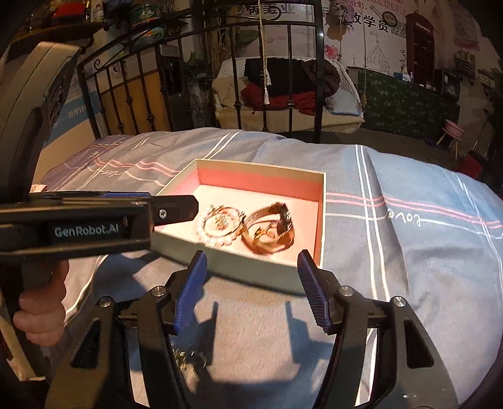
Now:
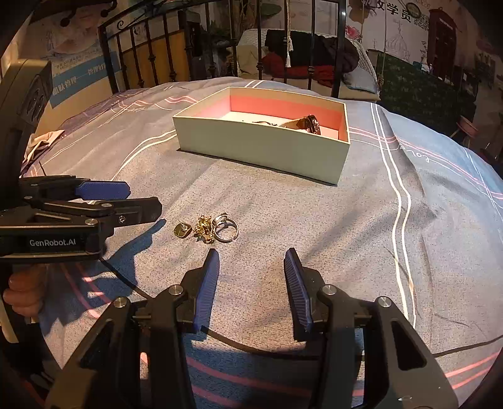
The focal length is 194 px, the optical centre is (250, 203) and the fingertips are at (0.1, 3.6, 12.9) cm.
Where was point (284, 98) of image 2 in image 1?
[257, 171]
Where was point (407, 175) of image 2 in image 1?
[392, 263]
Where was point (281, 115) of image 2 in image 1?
[254, 189]
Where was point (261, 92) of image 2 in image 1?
[231, 165]
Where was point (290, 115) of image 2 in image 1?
[264, 190]
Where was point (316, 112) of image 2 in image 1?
[293, 185]
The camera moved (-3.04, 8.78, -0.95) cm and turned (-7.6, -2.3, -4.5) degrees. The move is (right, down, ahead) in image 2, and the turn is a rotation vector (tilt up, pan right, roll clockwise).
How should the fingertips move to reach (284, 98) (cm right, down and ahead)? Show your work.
In image 1: (257, 171)
Lens distortion: too large to triangulate
Depth ≈ 27.4 cm
Right of the camera ≈ 5.4 cm
Down from the camera ≈ -16.9 cm
From the fingertips = (right, down, depth) - fingertips = (5.4, -16.9, 27.4) - (0.1, 3.6, 12.9) = (5.3, -20.5, 14.5) cm
Would closing now pinch that exact spot? no
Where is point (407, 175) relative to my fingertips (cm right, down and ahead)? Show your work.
In image 1: (392, 263)
Lens distortion: too large to triangulate
Depth ≈ 17.4 cm
Right of the camera ≈ 18.8 cm
Down from the camera ≈ -3.4 cm
From the fingertips = (right, down, depth) - fingertips = (18.8, -3.4, 17.4) - (0.1, 3.6, 12.9) = (18.7, -7.0, 4.5) cm
Would closing now pinch that exact spot? no
